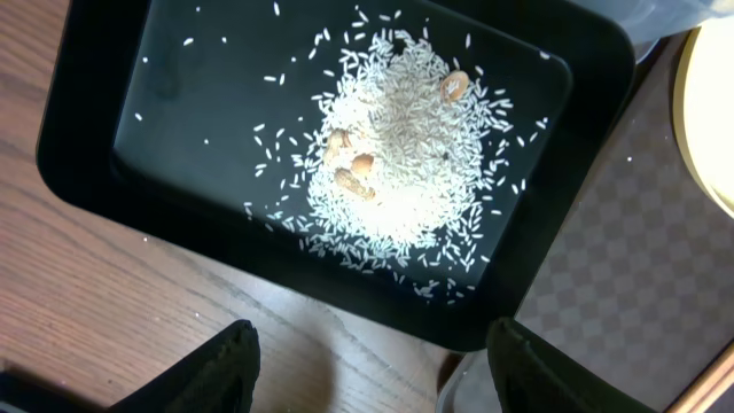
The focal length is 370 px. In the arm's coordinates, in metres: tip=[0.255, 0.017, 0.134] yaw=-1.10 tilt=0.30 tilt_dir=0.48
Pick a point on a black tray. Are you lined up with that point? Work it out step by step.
Black tray: at (110, 176)
Where the gripper would land: (368, 226)
Error right in the image: about -0.161 m
Error up in the image: about 0.029 m
Image right, in the arm's axes = (cos(yaw), sin(yaw)) = (cos(-1.10), sin(-1.10)) = (0.454, -0.891)
Image up, in the arm's axes = (-sin(yaw), cos(yaw)) = (0.891, 0.454)
Move = error right * image right + error up * image up = -0.161 * (0.454, -0.891) + 0.029 * (0.891, 0.454) = (-0.047, 0.157) m
Goal = tip + move = (0.255, 0.017) + (-0.047, 0.157) = (0.208, 0.174) m
Length of the move = sqrt((-0.047)^2 + 0.157^2) = 0.164 m
Lined up (within 0.02 m)? 0.164 >= 0.02, so no
